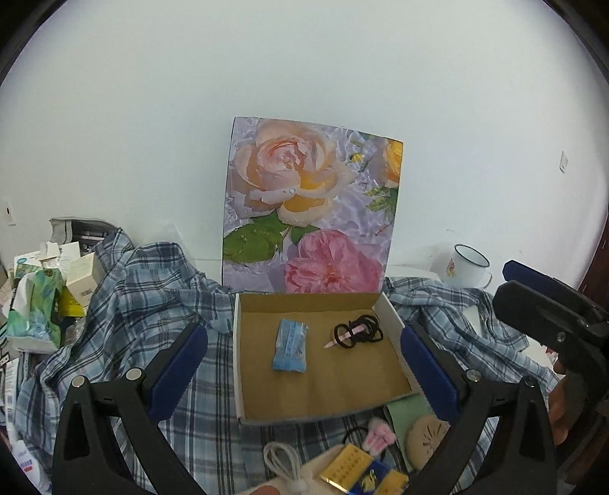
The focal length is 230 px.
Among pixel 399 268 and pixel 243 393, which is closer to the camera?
pixel 243 393

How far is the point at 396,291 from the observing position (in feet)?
1.49

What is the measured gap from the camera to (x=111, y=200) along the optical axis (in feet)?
1.19

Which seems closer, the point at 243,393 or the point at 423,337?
the point at 423,337

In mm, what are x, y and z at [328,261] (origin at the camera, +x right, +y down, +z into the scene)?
(42, 8, 405)

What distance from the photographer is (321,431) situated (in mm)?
215

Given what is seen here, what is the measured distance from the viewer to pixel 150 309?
11.38 inches

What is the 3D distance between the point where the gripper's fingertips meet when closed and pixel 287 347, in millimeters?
162

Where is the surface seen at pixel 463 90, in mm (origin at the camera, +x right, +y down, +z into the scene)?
(375, -393, 349)

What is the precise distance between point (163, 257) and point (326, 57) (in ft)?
1.50

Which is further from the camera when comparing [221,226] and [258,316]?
[221,226]

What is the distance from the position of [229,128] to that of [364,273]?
14.10 inches

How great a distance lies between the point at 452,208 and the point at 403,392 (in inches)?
18.30

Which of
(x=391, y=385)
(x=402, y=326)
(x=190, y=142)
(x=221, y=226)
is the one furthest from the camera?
(x=221, y=226)

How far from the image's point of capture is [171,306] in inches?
12.74

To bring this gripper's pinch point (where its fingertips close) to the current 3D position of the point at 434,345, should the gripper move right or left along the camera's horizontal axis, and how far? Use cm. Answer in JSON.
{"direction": "right", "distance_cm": 5.6}

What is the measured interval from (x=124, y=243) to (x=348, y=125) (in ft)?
1.53

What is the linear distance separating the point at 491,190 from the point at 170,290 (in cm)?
80.1

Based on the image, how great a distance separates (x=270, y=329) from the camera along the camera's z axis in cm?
32.7

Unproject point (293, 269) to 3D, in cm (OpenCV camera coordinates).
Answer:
(-1.8, 2.1, 40.2)

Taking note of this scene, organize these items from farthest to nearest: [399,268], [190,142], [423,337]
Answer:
[399,268] > [190,142] > [423,337]

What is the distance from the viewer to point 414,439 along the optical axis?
0.572ft

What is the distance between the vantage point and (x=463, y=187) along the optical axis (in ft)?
1.58

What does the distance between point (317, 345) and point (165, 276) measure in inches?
10.52

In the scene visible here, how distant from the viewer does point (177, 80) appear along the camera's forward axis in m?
0.28

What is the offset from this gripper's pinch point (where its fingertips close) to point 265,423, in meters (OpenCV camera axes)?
(-0.040, 0.140, 0.067)

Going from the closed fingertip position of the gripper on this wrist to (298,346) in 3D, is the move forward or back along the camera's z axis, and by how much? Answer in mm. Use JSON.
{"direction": "forward", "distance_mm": 149}
